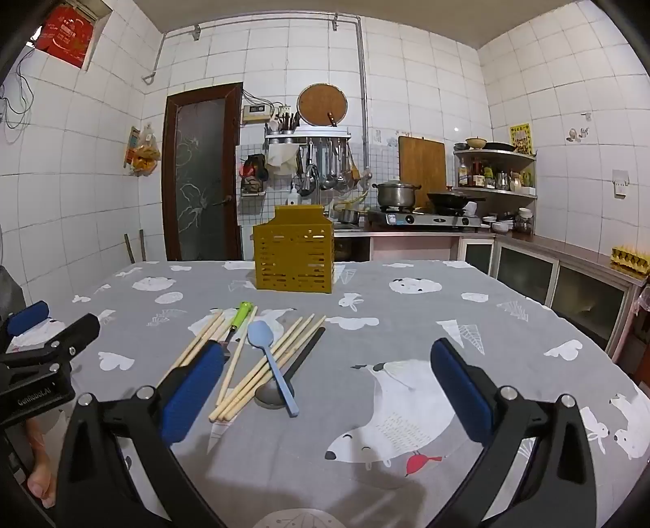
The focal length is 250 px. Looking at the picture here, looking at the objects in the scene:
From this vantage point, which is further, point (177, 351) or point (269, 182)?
point (269, 182)

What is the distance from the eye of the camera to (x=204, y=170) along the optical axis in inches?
63.23

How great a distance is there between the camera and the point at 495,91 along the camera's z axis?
154.5 centimetres

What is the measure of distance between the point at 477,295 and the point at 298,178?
4.860 ft

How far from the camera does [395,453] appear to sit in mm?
145

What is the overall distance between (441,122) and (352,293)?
2014mm

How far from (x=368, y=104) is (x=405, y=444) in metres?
2.030

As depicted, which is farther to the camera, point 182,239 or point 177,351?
point 182,239

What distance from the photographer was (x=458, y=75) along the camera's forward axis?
1601mm

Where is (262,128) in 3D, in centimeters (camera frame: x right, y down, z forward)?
(-45.7, -98.9, 156.6)

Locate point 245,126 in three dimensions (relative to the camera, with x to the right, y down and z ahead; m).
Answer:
(-0.581, -1.016, 1.546)

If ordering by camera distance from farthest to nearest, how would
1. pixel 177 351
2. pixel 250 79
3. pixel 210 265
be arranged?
pixel 250 79 → pixel 210 265 → pixel 177 351

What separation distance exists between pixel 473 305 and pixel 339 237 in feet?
3.276

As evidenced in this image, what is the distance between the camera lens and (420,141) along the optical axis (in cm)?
171.5

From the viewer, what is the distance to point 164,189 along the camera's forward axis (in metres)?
1.577

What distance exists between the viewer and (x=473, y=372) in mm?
73

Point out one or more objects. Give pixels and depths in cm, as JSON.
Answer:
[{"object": "wok", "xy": [451, 199], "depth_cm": 146.3}]

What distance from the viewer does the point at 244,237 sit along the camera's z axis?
1761 millimetres
